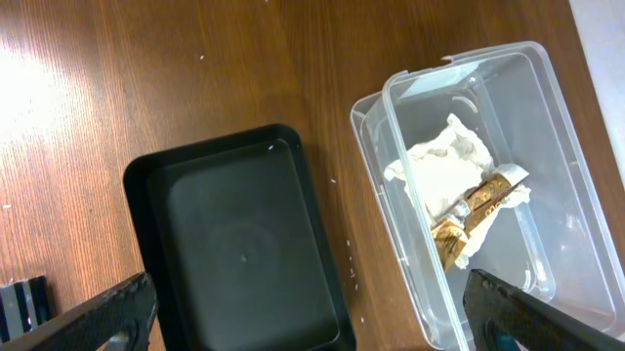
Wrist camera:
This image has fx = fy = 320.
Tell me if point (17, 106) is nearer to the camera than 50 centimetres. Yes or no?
Yes.

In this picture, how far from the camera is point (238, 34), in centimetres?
38.9

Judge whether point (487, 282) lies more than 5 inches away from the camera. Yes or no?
No.

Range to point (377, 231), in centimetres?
39.3

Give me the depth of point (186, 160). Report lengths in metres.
0.360

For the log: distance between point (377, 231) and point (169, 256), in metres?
0.244

